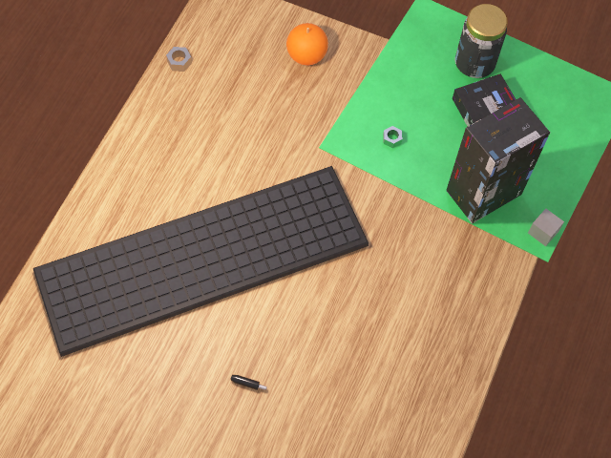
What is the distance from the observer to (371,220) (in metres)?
1.417

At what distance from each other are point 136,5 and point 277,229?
1.307m

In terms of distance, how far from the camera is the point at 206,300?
134.5 centimetres

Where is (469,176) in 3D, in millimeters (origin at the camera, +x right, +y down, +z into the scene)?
(217, -69, 1350)

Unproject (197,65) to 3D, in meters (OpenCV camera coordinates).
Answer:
(-0.162, -0.245, 1.524)

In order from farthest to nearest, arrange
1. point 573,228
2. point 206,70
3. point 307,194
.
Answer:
point 573,228 → point 206,70 → point 307,194

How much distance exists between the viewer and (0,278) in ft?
7.169

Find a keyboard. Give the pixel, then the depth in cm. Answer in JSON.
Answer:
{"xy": [197, 260], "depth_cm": 136.6}

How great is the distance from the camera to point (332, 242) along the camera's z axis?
4.546 ft

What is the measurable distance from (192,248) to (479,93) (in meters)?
0.476

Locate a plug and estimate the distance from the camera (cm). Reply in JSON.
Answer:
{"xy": [247, 382], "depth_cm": 130.0}

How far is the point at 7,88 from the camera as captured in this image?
239.7 centimetres

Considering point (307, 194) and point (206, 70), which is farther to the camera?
point (206, 70)

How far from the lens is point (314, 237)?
4.545 feet

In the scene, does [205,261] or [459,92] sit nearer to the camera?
[205,261]

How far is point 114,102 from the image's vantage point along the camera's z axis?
2386 millimetres

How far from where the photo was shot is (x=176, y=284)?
1.350 meters

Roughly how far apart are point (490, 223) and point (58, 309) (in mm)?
597

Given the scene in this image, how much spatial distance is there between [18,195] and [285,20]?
38.08 inches
